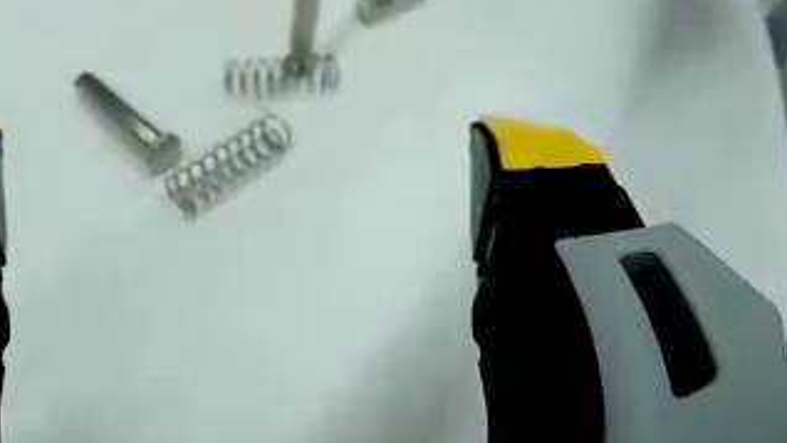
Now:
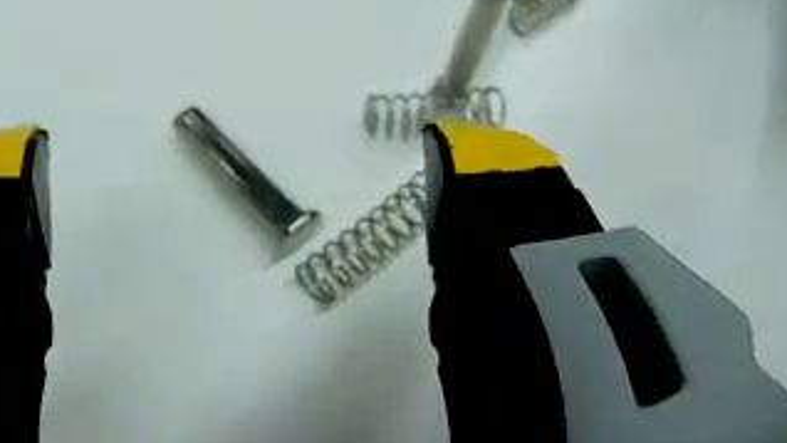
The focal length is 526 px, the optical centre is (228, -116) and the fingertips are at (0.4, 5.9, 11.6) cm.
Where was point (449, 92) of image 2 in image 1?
[294, 59]
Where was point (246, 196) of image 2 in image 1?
[125, 128]
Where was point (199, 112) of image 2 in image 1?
[91, 76]
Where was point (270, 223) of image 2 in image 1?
[144, 150]
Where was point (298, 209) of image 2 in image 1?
[163, 135]
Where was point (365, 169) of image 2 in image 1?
[222, 113]
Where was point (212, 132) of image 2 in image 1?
[101, 89]
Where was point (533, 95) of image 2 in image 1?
[372, 66]
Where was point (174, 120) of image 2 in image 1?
[72, 82]
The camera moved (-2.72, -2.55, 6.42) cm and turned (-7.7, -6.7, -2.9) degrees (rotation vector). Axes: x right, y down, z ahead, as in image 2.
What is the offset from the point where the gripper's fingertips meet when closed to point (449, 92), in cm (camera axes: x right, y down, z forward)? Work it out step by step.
Match in image 1: (294, 59)
Lens distortion: too large to triangulate
Depth ≈ 17.2 cm
Right of the camera ≈ 8.2 cm
Down from the camera ≈ 7.7 cm
Offset = (right, down, depth) − fingertips = (8.2, 7.7, 17.2) − (0.4, 5.9, 11.6) = (7.8, 1.8, 5.6) cm
Is that point where the fingertips would close? no
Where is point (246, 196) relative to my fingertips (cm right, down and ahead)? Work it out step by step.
Match in image 1: (125, 128)
Lens distortion: too large to triangulate
Depth ≈ 13.5 cm
Right of the camera ≈ 0.5 cm
Down from the camera ≈ 9.2 cm
Offset = (right, down, depth) − fingertips = (0.5, 9.2, 13.5) − (0.4, 5.9, 11.6) = (0.1, 3.3, 1.9) cm
Is that point where the fingertips would close? no
